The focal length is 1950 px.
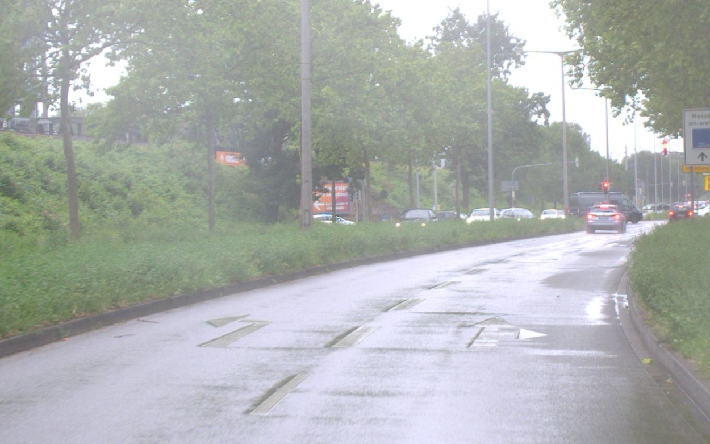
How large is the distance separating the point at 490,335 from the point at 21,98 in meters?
34.3

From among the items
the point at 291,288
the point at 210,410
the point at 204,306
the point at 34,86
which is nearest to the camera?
the point at 210,410

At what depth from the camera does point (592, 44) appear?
16727mm

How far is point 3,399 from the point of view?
1423cm

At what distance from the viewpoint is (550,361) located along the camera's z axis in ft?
55.3

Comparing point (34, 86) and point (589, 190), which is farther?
point (34, 86)

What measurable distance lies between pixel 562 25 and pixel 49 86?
43.3 meters

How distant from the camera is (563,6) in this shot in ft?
54.6

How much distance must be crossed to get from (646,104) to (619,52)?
50 centimetres

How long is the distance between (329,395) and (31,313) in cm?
530

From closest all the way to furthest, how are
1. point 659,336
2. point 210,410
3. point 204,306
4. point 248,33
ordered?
point 210,410 → point 659,336 → point 204,306 → point 248,33

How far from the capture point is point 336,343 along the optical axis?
19.0 m

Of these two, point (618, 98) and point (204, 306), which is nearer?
point (618, 98)

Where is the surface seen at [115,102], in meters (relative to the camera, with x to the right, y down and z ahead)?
(-8.61, -4.25, 69.95)

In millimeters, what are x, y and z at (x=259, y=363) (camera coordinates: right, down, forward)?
(-846, 1239, 17183)

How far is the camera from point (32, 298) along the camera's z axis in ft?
63.0

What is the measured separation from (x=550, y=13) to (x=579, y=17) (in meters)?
0.29

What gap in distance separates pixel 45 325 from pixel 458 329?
466 centimetres

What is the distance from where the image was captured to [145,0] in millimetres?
50493

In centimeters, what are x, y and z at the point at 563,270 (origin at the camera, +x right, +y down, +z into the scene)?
(179, 42, 1671)

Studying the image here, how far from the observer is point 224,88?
66.9 m

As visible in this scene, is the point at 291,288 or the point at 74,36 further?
the point at 74,36

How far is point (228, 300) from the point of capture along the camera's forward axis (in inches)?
1051
